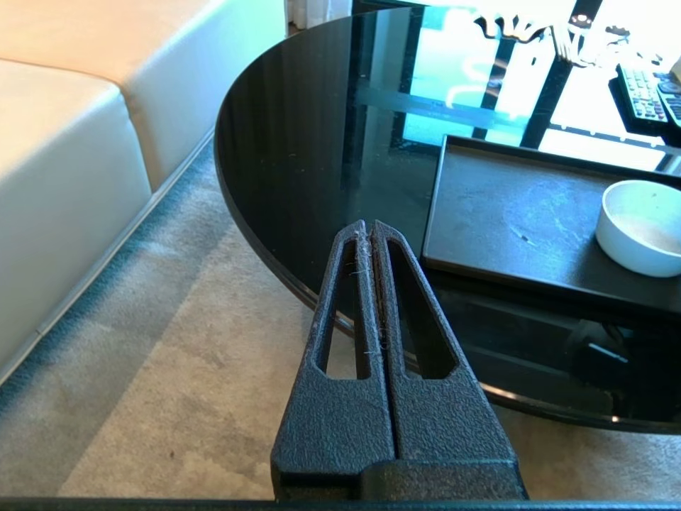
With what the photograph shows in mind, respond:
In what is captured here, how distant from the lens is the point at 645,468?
2.653ft

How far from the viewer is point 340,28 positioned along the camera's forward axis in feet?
2.995

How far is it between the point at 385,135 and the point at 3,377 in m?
0.693

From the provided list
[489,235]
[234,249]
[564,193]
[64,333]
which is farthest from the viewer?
[234,249]

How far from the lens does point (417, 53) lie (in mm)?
866

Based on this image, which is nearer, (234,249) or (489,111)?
(489,111)

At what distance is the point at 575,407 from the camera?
0.394 meters

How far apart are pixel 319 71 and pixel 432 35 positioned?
0.287 meters

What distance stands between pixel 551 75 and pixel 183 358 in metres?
0.868

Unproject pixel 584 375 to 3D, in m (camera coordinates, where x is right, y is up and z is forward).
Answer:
(0.218, -0.107, 0.419)

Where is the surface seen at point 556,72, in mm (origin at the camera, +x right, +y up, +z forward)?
(391, 333, 855)

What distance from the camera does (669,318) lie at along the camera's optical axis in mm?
458

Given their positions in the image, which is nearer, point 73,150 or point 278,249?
point 278,249

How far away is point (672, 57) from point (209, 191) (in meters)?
1.069

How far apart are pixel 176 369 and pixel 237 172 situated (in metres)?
0.477

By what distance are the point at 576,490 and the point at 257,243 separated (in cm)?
69.2

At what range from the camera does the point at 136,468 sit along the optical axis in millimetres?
749

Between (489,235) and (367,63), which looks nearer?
(489,235)

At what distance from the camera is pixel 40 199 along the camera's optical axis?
0.686 metres

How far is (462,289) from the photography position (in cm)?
48.1

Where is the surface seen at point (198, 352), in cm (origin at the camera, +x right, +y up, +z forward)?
(-28.3, -19.3, 91.4)

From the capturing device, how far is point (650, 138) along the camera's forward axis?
0.714 metres

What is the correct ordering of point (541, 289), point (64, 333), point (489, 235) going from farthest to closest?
point (64, 333) → point (489, 235) → point (541, 289)
